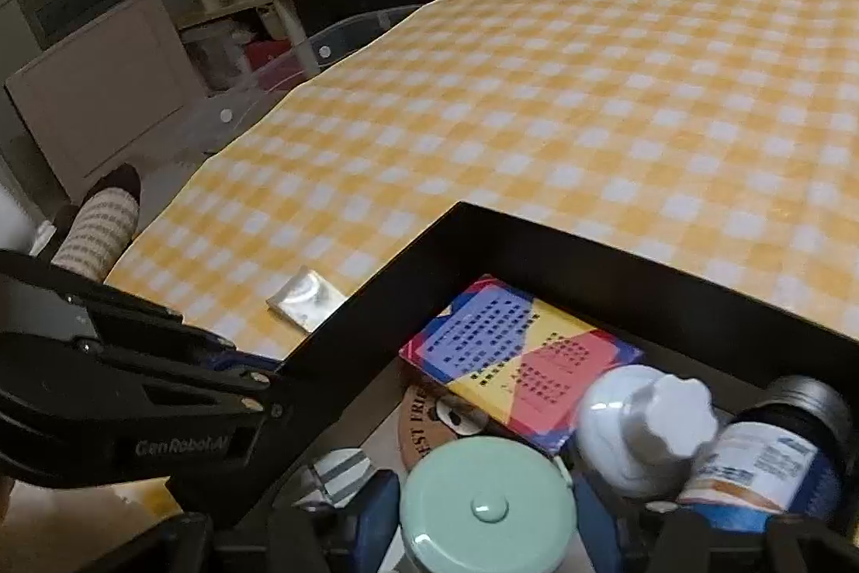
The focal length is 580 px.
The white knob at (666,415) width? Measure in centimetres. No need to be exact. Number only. 3
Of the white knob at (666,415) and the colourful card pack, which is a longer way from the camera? colourful card pack
